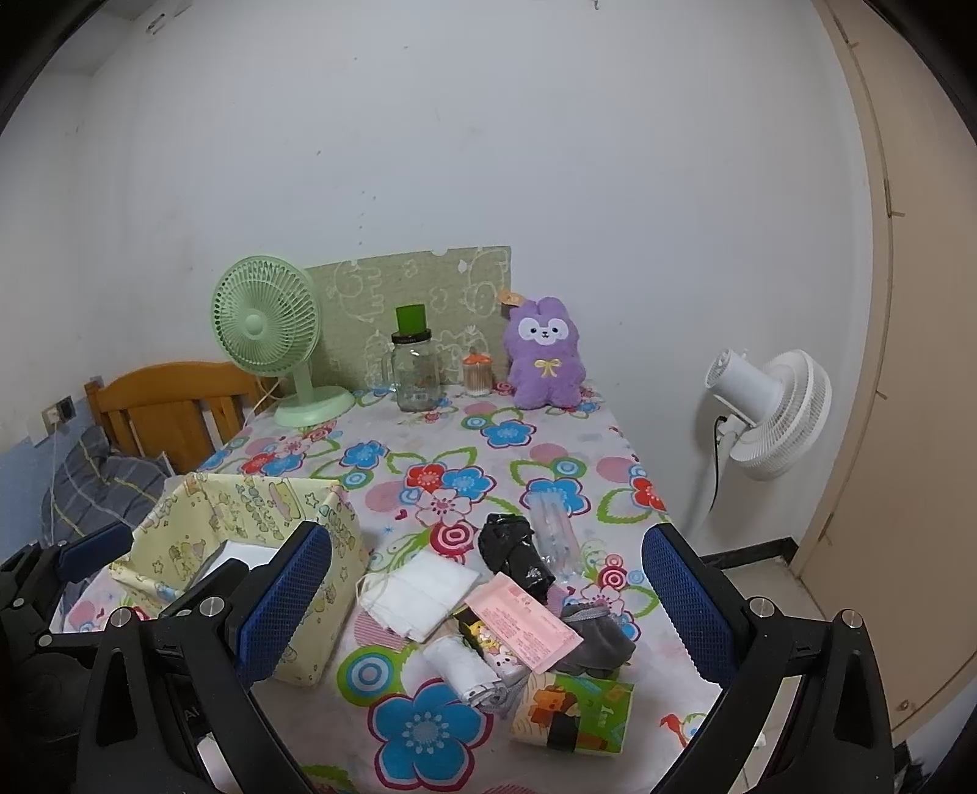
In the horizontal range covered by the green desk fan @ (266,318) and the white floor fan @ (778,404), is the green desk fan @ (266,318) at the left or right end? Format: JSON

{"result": "left"}

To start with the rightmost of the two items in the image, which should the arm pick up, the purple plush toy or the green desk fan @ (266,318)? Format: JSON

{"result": "the purple plush toy"}

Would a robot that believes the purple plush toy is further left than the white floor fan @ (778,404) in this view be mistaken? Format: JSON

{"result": "no"}

